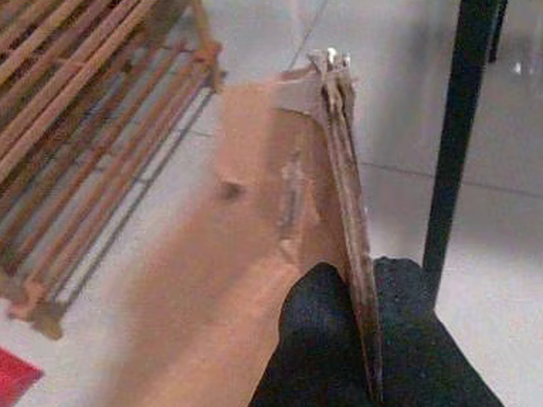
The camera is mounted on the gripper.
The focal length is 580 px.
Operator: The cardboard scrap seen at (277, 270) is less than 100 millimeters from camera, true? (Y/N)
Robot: N
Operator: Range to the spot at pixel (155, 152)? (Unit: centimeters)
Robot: About 97.6 centimeters
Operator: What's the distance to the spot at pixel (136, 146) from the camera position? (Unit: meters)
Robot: About 0.951 meters
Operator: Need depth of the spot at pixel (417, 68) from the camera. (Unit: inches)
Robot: About 39.4 inches
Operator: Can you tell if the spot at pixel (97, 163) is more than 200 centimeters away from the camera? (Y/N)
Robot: N
